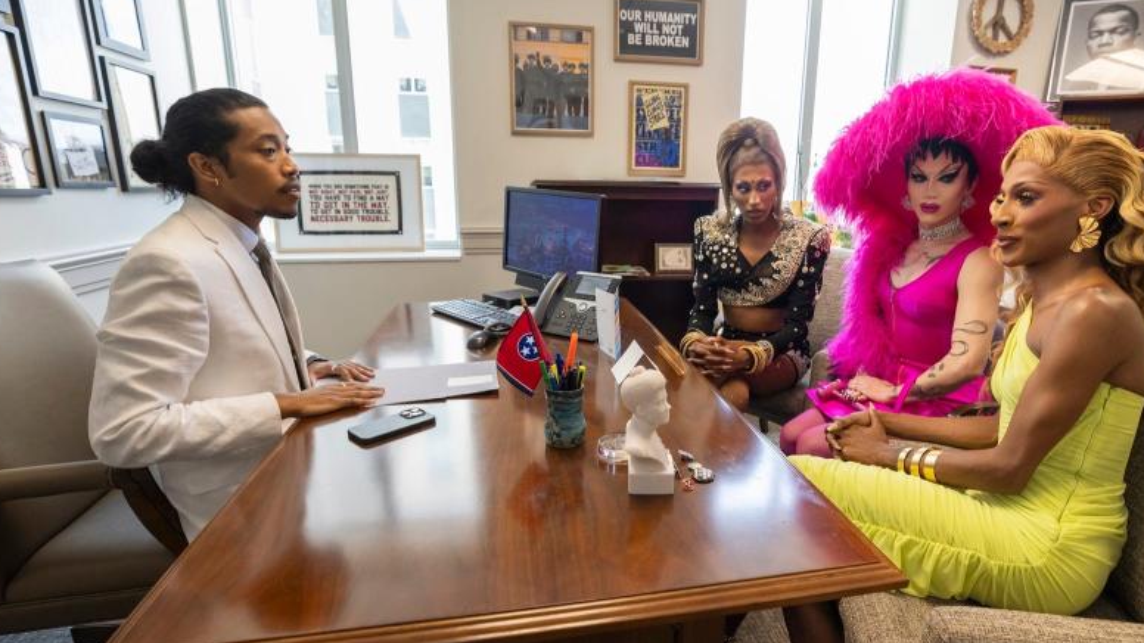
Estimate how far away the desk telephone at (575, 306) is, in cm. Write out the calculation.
Edges: (591, 272), (563, 339)
Real size across the line of sight ≈ 23.1 cm
Apparent size = sqrt((591 - 563)^2 + (339 - 272)^2) = 73 px
Focal length ≈ 590 px
Distance from the camera = focal length * real size / apparent size = 590 * 23.1 / 73 = 186.7 cm
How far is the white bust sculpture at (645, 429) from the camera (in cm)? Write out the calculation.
Edges: (640, 366), (653, 495)
Real size across the line of sight ≈ 19.6 cm
Apparent size = sqrt((653 - 640)^2 + (495 - 366)^2) = 130 px
Distance from the camera = focal length * real size / apparent size = 590 * 19.6 / 130 = 89.0 cm
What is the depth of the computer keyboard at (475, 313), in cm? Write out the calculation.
Edges: (430, 304), (518, 317)
Real size across the line of sight ≈ 31.4 cm
Apparent size = sqrt((518 - 430)^2 + (317 - 304)^2) = 89 px
Distance from the camera = focal length * real size / apparent size = 590 * 31.4 / 89 = 208.2 cm
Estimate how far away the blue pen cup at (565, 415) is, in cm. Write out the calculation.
Edges: (565, 390), (565, 449)
Real size across the line of sight ≈ 10.5 cm
Apparent size = 449 - 390 = 59 px
Distance from the camera = focal length * real size / apparent size = 590 * 10.5 / 59 = 105.0 cm
